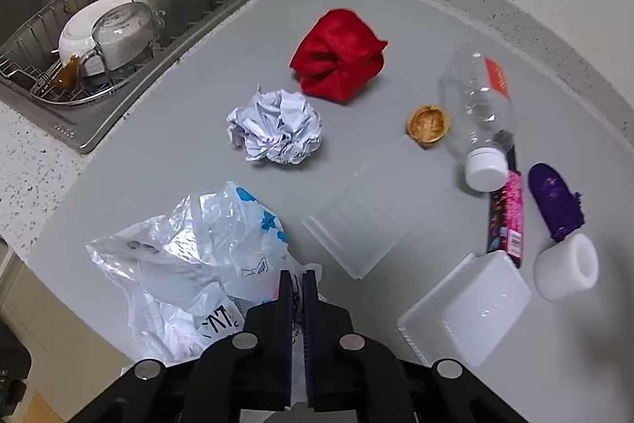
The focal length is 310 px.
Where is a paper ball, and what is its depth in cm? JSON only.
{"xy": [277, 126], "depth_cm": 17.4}
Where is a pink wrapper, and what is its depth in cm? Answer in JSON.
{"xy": [511, 215], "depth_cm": 18.6}
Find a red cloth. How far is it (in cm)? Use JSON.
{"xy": [338, 60], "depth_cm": 20.5}
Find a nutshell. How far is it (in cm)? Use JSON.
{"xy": [428, 124], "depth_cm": 22.7}
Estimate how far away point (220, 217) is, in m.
0.15
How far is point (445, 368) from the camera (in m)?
0.07
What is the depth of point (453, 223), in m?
0.20
